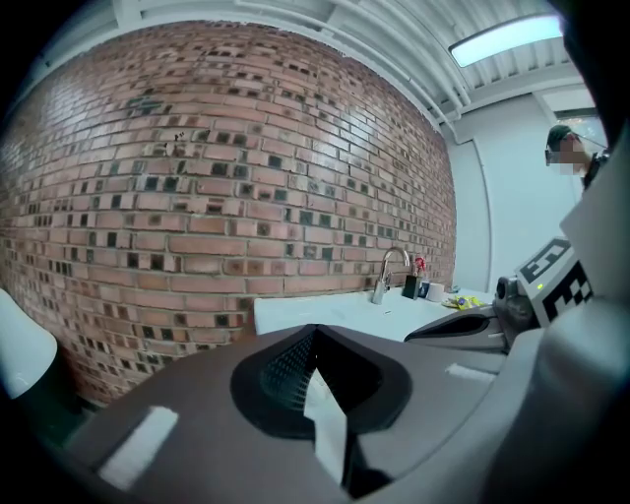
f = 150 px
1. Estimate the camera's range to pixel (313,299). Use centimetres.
It's about 53.8 centimetres away.
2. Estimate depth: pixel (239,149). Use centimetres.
It's roughly 40.8 centimetres from the lens.
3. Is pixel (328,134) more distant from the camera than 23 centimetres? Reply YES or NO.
YES
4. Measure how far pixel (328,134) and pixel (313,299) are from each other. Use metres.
Approximately 0.692 metres.
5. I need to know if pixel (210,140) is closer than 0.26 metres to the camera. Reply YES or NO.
NO
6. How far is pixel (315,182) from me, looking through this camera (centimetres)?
Maybe 53.1 centimetres.
